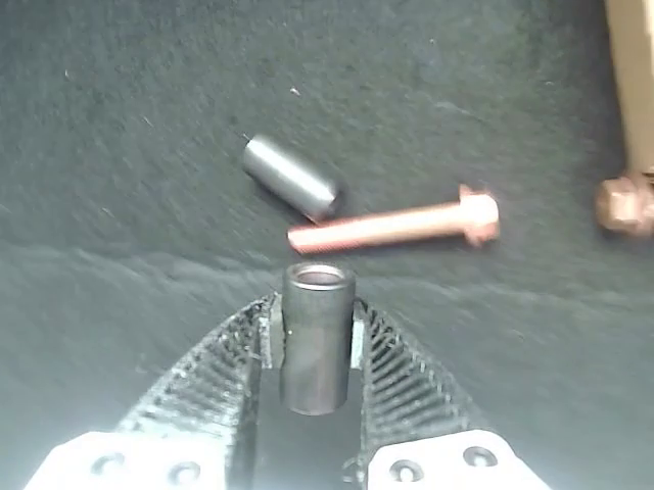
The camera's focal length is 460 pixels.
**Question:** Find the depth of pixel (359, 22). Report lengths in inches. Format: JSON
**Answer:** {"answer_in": 6.9}

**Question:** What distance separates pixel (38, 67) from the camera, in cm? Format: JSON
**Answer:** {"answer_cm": 22.9}

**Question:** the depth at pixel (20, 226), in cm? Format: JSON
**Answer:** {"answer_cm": 26.0}

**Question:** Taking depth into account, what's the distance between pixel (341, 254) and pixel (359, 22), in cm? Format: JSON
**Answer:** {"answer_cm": 9.0}

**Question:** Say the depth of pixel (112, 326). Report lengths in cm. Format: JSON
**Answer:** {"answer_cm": 24.4}

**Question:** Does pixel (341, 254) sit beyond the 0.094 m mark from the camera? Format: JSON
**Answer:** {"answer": true}

